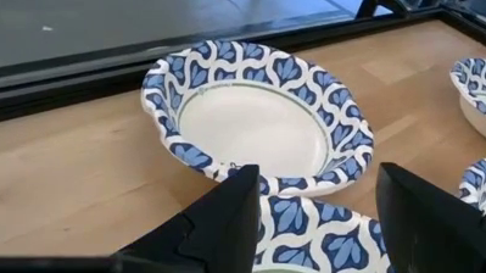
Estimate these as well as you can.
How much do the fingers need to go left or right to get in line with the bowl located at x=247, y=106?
left by 4.3 cm
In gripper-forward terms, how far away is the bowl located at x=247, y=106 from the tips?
approximately 24.6 cm
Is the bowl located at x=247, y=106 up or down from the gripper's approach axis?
down
